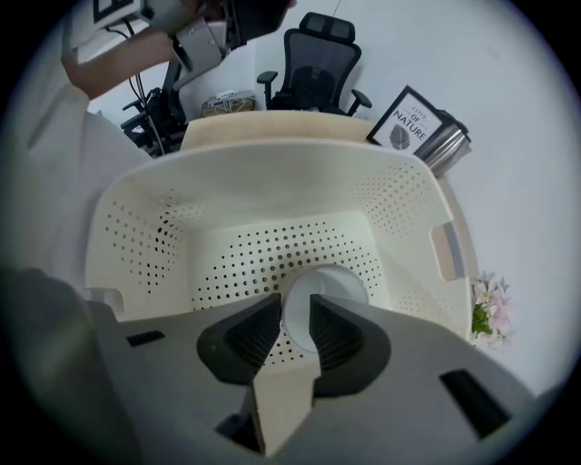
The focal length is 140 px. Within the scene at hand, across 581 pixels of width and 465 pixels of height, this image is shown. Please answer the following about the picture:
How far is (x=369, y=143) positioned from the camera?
1.165 feet

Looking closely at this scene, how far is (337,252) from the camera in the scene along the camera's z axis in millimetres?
225

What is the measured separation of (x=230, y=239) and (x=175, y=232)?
0.085m

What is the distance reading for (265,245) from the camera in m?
0.211

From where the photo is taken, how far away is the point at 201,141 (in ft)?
0.866

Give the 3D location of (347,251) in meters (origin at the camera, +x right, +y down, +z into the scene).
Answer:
(0.096, 0.035, 0.230)

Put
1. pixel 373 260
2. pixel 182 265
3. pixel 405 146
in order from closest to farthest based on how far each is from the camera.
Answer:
pixel 182 265, pixel 373 260, pixel 405 146

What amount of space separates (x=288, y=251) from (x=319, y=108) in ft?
3.727

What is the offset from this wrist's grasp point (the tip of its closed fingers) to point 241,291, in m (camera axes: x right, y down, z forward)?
(-0.067, 0.037, 0.080)

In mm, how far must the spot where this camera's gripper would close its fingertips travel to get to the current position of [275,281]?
96

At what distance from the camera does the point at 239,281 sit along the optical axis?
191mm

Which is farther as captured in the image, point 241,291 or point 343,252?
point 343,252

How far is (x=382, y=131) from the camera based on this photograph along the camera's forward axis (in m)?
0.311

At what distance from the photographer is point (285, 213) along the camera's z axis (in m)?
0.210

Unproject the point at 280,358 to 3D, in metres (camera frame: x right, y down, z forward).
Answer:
(-0.017, 0.194, 0.165)

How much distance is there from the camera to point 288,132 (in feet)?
1.008

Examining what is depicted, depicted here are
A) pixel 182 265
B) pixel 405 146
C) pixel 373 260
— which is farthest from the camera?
pixel 405 146

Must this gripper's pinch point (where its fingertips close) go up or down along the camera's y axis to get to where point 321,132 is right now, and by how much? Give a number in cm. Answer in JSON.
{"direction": "up", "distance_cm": 32.7}

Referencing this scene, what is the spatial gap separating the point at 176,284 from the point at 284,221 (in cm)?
19.2

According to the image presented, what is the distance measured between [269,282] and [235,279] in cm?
5.1

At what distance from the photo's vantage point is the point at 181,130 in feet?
3.436

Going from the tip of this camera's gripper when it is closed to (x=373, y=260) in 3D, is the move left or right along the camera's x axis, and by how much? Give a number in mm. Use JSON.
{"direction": "right", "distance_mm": 159}

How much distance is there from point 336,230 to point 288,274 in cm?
11.3

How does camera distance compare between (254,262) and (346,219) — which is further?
(346,219)

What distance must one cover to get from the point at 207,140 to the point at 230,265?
0.304 m

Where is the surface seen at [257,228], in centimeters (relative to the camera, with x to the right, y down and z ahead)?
(-5.6, -0.4, 21.7)
